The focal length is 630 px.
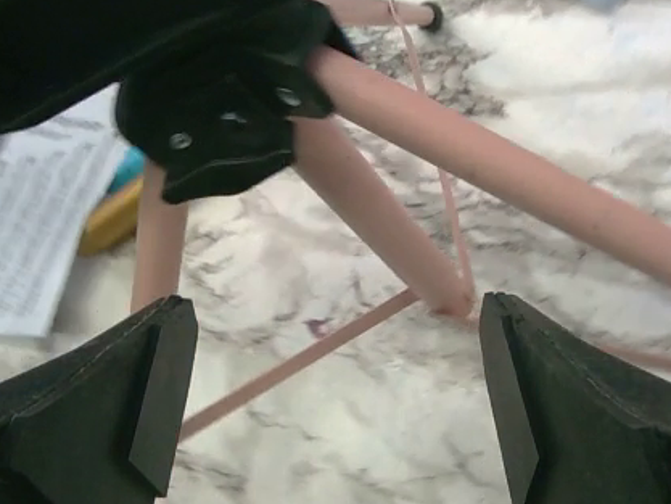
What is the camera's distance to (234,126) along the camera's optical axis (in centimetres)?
14.7

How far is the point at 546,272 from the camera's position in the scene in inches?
12.44

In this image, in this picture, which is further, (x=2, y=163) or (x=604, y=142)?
(x=2, y=163)

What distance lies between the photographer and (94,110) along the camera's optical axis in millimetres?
650

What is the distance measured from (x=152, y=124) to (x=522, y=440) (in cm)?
10.8

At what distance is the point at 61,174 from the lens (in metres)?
0.615

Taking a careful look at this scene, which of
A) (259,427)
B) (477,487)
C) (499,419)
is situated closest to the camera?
(499,419)

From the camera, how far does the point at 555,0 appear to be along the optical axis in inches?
15.74

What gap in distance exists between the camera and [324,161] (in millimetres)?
183

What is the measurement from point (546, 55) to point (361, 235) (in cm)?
23.7

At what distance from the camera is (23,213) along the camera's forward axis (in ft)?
2.037

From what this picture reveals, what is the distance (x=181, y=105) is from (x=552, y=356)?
9.9 centimetres

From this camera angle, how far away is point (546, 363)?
3.95 inches

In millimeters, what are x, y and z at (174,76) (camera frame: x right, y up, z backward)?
(-37, 40, -143)

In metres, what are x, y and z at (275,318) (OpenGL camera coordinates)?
(-0.036, -0.040, -0.394)

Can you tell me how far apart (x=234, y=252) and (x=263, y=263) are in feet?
0.102

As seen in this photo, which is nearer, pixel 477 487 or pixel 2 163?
pixel 477 487

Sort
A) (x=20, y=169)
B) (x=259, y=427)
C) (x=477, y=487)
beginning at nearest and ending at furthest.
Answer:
1. (x=477, y=487)
2. (x=259, y=427)
3. (x=20, y=169)

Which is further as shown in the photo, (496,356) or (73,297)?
(73,297)

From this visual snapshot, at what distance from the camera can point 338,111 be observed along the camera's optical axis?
5.68 inches

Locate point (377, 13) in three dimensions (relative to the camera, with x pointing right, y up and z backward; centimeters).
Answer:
(2.1, 11.8, -30.8)

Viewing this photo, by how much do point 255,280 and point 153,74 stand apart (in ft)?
0.923

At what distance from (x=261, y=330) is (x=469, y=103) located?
19.4cm
